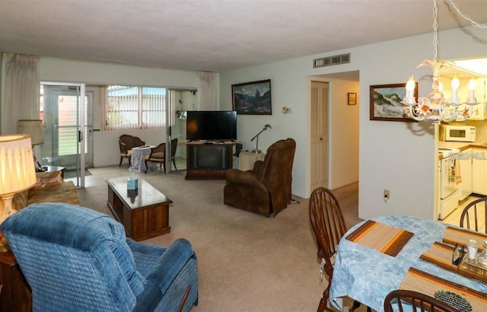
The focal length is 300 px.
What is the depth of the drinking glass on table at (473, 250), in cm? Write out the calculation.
Endpoints: (472, 239), (472, 259)
Real size: about 10.7 cm
Size in pixels = 259 - 239 = 20 px
Depth = focal length * real size / size in pixels = 300 * 10.7 / 20 = 160.5 cm
